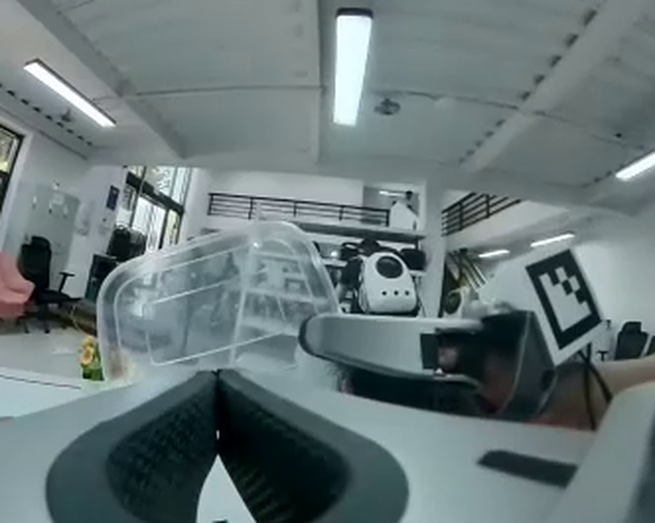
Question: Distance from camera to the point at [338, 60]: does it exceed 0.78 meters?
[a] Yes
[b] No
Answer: a

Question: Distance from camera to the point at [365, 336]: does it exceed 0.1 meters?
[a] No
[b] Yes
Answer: b

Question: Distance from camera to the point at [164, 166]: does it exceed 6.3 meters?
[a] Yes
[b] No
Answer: b

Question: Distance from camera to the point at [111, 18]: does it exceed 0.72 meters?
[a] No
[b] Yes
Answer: b

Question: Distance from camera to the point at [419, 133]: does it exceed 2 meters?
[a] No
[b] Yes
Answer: b

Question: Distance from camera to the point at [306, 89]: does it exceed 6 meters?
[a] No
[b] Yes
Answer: a

